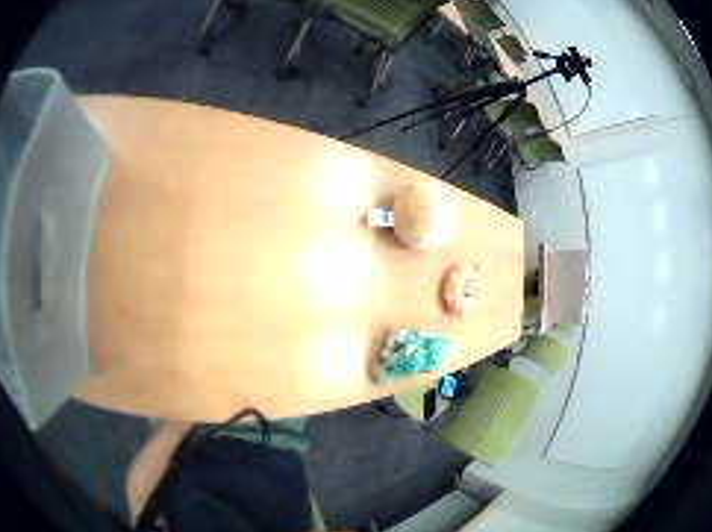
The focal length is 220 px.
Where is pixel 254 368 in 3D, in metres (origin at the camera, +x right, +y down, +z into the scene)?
(-0.141, 0.148, 0.277)

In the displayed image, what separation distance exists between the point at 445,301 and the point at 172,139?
1.860 feet

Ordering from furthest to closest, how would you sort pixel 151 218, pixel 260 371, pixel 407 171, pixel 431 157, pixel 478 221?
pixel 431 157, pixel 478 221, pixel 407 171, pixel 260 371, pixel 151 218

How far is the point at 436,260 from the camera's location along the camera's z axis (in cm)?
47.6

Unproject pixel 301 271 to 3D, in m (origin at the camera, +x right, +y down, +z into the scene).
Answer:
(-0.078, 0.009, 0.314)

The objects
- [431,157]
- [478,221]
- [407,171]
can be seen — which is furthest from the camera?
[431,157]

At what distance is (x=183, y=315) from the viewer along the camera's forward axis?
8.89 inches

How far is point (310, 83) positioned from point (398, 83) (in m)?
0.810

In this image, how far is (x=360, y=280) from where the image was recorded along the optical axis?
14.52 inches

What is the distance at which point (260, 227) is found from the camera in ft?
0.920

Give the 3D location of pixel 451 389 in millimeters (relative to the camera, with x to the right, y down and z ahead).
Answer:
(481, 603, 966)

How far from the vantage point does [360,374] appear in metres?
0.374

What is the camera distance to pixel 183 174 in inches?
8.62

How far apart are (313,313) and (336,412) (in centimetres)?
127.1

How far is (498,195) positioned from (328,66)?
2.100 m

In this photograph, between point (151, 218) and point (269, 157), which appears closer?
point (151, 218)

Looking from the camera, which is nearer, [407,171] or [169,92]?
[407,171]

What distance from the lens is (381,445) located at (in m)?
1.381

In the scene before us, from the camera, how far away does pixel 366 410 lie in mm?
1341

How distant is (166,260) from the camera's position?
0.213 metres

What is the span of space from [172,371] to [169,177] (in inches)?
10.10

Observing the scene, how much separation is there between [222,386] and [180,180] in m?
0.286

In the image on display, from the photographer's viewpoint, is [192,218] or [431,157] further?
[431,157]
